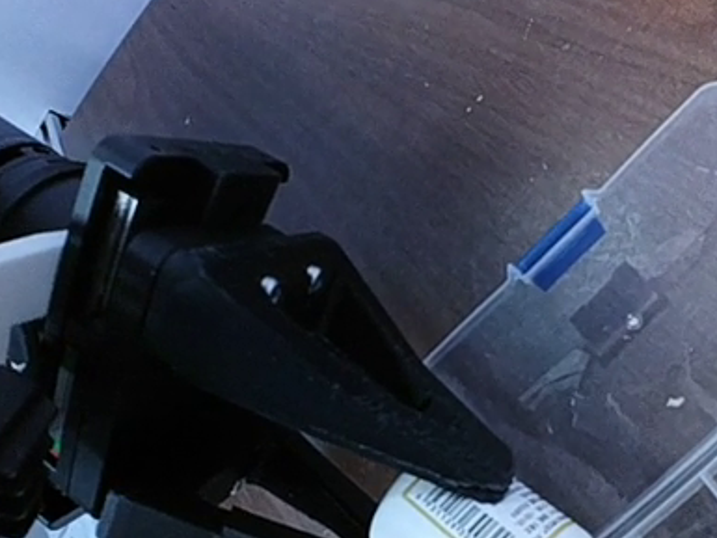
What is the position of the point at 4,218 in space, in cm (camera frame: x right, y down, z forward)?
(-8.7, -1.4, 14.0)

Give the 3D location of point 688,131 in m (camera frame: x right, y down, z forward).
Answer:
(0.100, -0.044, 0.173)

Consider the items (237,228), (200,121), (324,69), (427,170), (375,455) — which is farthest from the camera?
(200,121)

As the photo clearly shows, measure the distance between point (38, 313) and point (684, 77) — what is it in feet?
0.64

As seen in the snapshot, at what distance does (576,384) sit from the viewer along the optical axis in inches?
6.70

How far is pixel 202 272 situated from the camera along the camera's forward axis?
0.11 metres

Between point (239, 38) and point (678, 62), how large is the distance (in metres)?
0.26

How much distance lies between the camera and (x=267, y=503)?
0.23 meters

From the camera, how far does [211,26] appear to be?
1.289 ft

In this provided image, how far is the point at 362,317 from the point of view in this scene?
0.15 metres

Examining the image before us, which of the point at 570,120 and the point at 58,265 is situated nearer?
the point at 58,265

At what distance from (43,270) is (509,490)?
0.11 metres

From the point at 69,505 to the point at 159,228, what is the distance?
0.08 metres

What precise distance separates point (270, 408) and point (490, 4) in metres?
0.20

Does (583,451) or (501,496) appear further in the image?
(583,451)

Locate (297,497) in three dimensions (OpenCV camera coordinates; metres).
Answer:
(-0.017, 0.061, 0.161)

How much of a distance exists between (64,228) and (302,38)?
215mm

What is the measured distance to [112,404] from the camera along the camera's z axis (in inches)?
4.81

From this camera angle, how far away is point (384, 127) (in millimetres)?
256

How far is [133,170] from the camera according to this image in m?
0.11

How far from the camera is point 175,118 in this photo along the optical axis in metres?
0.38

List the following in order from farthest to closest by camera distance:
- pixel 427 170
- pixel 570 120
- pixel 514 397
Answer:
pixel 427 170, pixel 570 120, pixel 514 397

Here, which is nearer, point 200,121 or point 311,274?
point 311,274
